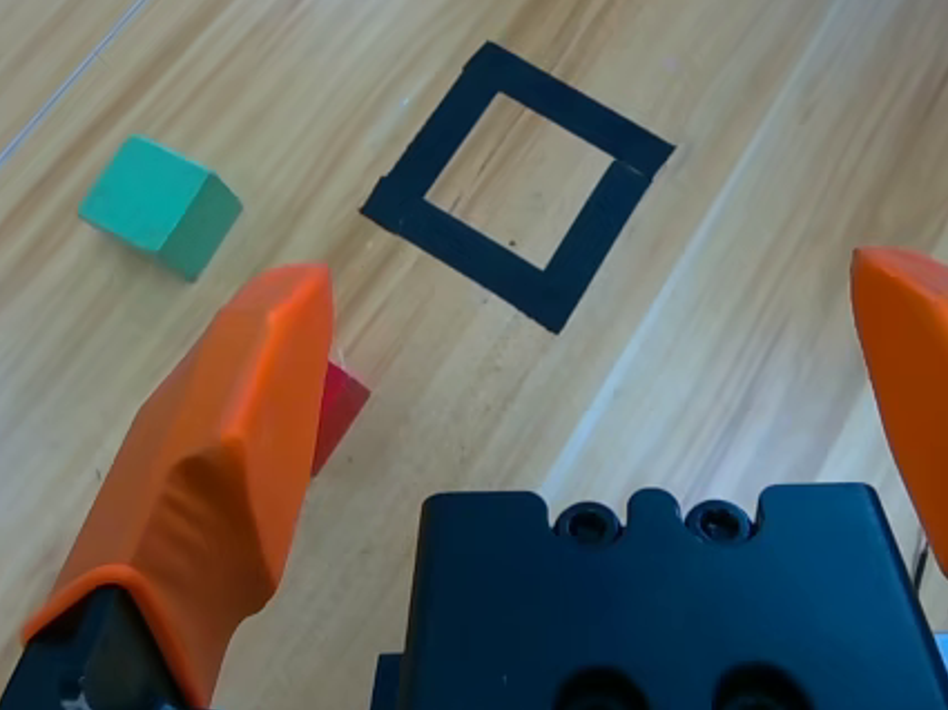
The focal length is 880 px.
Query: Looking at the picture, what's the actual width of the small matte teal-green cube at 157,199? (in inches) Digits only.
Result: 2.1
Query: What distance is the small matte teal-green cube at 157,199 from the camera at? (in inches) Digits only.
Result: 13.6
